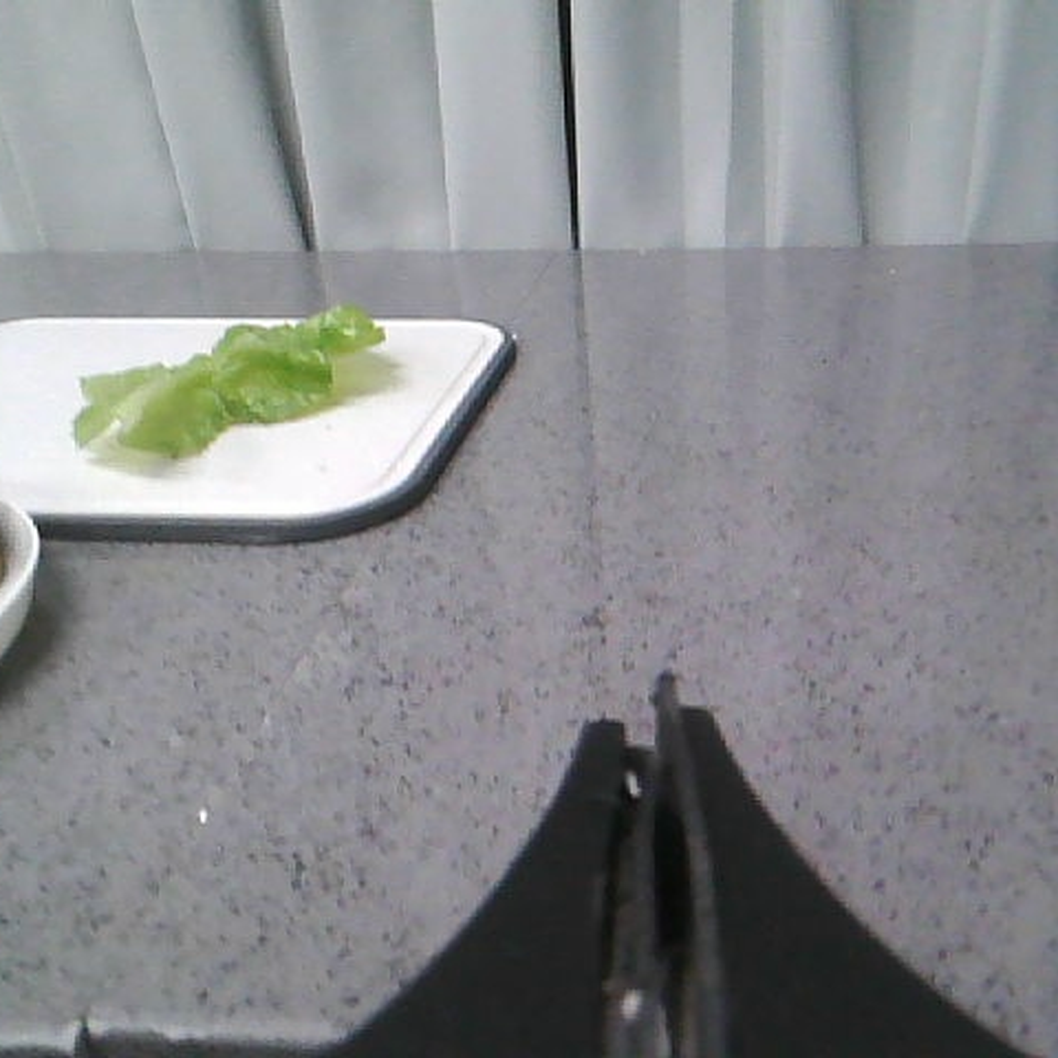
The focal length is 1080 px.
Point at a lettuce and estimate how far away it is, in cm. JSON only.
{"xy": [267, 373], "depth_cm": 48.2}
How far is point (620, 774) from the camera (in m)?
0.098
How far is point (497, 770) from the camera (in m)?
0.276
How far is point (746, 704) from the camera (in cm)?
29.6
